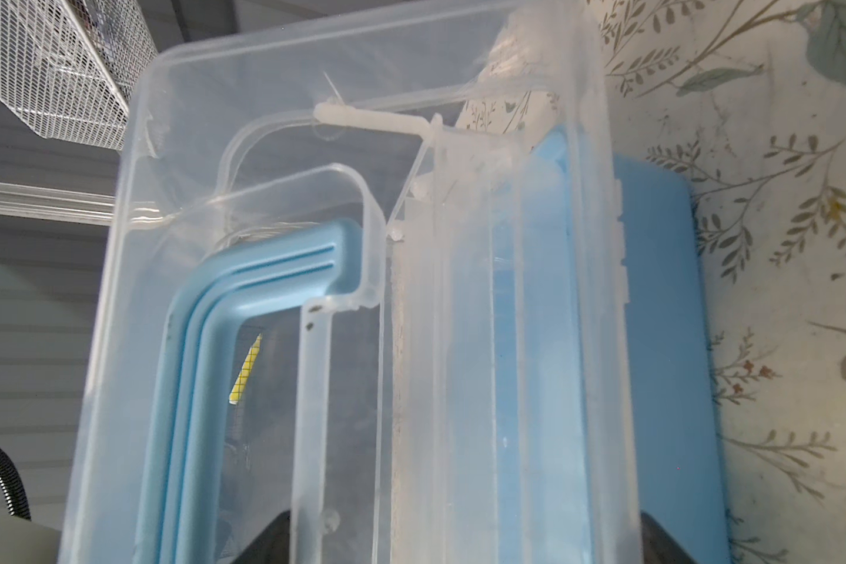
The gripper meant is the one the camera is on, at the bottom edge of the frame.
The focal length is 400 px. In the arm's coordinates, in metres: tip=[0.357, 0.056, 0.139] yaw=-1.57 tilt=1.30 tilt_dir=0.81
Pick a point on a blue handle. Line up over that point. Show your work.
Blue handle: at (216, 307)
Where the gripper would land: (802, 496)
Error right in the image ≈ -0.024 m
Error up in the image ≈ 0.053 m
Image right, in the arm's axes = (cos(yaw), sin(yaw)) = (cos(-1.57), sin(-1.57)) = (0.001, -1.000)
Image up, in the arm's axes = (-sin(yaw), cos(yaw)) = (1.000, 0.001)
Move = error right × image right + error up × image up = -0.024 × (0.001, -1.000) + 0.053 × (1.000, 0.001) = (0.053, 0.024) m
New position = tip + move = (0.357, 0.056) + (0.053, 0.024) = (0.410, 0.080) m
Length of the move = √(0.053² + 0.024²) = 0.058 m
Already lined up (within 0.02 m)? 0.058 ≥ 0.02, so no
